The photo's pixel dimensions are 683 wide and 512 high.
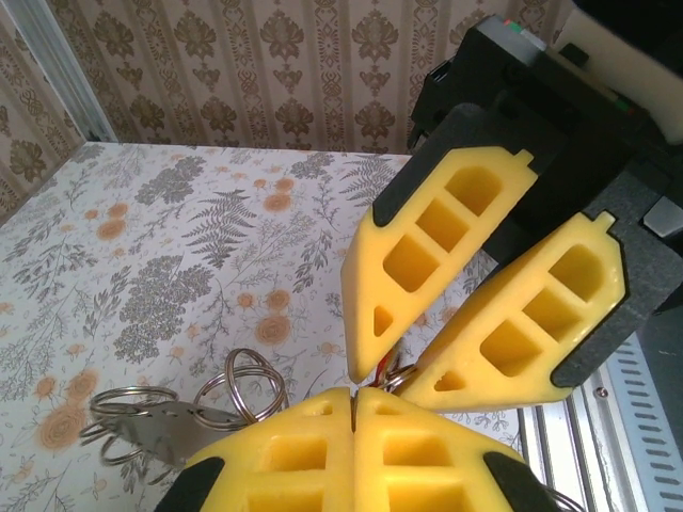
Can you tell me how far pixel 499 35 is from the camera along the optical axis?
0.103 meters

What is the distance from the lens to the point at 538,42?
0.105m

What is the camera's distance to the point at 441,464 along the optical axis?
0.070m

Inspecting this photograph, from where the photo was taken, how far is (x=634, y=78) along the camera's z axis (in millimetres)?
105

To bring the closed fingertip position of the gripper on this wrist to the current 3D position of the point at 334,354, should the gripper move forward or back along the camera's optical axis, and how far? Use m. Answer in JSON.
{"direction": "forward", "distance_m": 0.345}

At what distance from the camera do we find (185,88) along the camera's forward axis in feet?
2.358

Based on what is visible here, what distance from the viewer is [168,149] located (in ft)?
2.365

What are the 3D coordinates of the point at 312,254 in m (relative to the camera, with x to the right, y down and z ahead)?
(-0.042, -0.003, 0.536)

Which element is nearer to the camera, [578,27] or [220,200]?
[578,27]

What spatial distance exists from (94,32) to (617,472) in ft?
2.960

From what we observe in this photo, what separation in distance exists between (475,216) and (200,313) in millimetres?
442

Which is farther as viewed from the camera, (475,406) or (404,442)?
(475,406)

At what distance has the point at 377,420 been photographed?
0.074 metres

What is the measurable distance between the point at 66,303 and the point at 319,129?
470mm

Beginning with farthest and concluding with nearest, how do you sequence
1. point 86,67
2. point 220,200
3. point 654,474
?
point 86,67 → point 220,200 → point 654,474

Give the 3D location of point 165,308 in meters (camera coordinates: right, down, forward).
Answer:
(-0.212, 0.062, 0.490)

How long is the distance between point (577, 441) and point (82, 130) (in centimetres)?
91.4

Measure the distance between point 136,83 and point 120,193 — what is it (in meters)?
0.224

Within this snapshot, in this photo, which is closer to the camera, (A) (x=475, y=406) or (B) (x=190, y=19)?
(A) (x=475, y=406)

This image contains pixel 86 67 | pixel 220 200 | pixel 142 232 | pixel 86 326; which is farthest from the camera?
pixel 86 67

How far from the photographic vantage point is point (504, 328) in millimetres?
94

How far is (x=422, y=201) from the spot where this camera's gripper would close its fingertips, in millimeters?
50

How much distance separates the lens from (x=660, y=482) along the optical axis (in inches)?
13.50

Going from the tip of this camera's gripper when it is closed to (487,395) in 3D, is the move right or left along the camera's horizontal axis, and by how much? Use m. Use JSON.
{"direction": "right", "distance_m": 0.029}

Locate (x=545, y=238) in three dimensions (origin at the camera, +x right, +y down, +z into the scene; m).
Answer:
(0.048, -0.004, 0.098)

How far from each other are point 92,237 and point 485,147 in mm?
619

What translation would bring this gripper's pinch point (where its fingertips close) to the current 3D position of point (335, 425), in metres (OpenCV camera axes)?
(-0.003, -0.004, -0.020)
